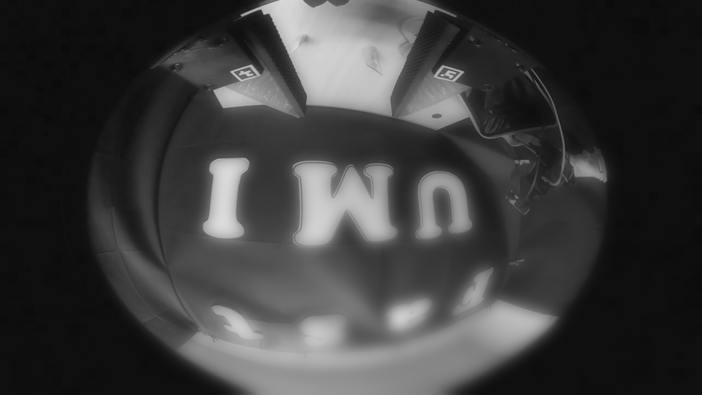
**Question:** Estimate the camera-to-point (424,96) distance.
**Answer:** 9.9 cm

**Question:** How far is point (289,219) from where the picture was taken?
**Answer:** 53.2 cm

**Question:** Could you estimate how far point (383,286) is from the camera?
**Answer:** 59.2 cm

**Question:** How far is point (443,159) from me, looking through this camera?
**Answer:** 73.7 cm

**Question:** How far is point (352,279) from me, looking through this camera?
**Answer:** 56.6 cm

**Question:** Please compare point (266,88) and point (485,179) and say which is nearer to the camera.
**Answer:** Point (266,88)

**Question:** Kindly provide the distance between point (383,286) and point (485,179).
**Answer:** 84.4 cm

